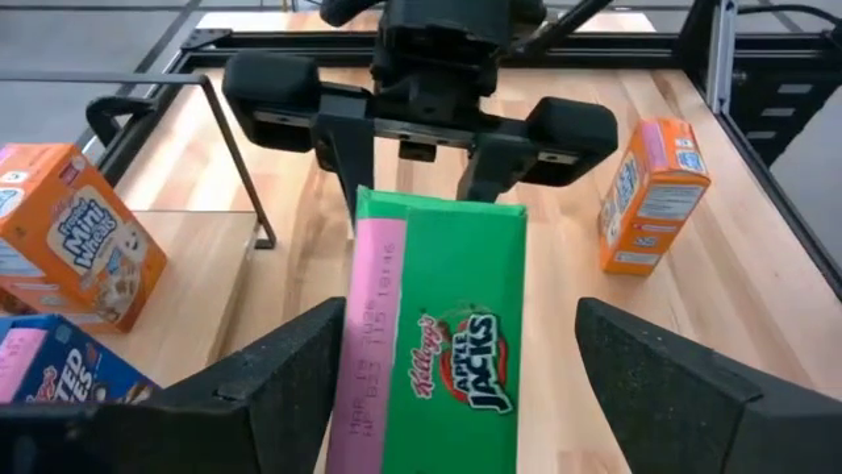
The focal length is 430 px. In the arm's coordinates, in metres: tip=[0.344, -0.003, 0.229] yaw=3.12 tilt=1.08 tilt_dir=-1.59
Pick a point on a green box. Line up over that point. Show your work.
Green box: at (434, 344)
Going straight down, the gripper lands at: (464, 315)
Gap right in the image ≈ -0.008 m
Gap up in the image ≈ -0.018 m
Image right, in the arm's axes = (cos(yaw), sin(yaw)) = (cos(3.12), sin(3.12)) = (-1.000, 0.022)
Image up, in the arm's axes = (-sin(yaw), cos(yaw)) = (-0.022, -1.000)
Move = gap right * image right + gap up * image up = -0.008 * (-1.000, 0.022) + (-0.018) * (-0.022, -1.000) = (0.008, 0.018) m
Goal = tip + move = (0.344, -0.003) + (0.008, 0.018) = (0.352, 0.015) m
Length of the move = sqrt(0.008^2 + 0.018^2) = 0.01970 m
Lined up to begin with (within 0.02 m)? 0.01970 < 0.02, so yes
